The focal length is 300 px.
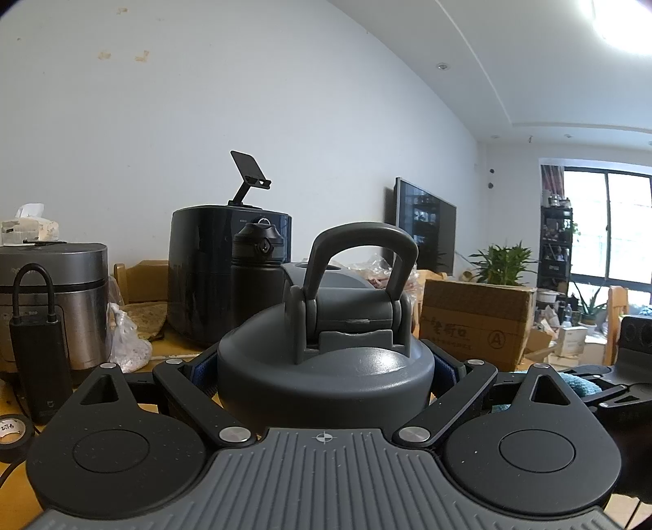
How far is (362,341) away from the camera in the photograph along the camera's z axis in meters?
0.09

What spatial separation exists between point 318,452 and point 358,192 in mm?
1536

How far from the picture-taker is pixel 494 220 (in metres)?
2.94

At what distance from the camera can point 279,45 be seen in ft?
3.43

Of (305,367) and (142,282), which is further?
(142,282)

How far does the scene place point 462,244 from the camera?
8.593 ft

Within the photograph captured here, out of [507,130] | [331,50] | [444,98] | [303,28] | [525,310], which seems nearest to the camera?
[525,310]

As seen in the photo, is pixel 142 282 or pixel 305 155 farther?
pixel 305 155

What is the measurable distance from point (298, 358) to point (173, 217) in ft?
2.16

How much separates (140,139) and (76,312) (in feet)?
2.27

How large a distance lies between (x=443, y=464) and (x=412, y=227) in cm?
185.7

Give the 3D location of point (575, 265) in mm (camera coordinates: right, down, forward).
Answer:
(2728, -108, 2466)

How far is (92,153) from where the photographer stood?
646 millimetres

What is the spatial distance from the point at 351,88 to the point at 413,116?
2.173 feet

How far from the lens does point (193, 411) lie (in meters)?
0.07

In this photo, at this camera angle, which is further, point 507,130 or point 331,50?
point 507,130

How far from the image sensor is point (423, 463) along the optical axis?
0.05m

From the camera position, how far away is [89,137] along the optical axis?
2.056 feet

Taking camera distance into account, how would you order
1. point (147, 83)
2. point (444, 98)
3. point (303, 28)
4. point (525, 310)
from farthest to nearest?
point (444, 98) → point (303, 28) → point (147, 83) → point (525, 310)

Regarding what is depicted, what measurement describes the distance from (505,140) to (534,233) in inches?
42.33

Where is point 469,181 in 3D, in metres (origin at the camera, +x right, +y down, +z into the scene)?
(1.444, -0.930, 2.679)

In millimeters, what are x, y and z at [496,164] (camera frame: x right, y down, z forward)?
(1934, -1250, 2865)

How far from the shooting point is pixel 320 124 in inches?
50.18
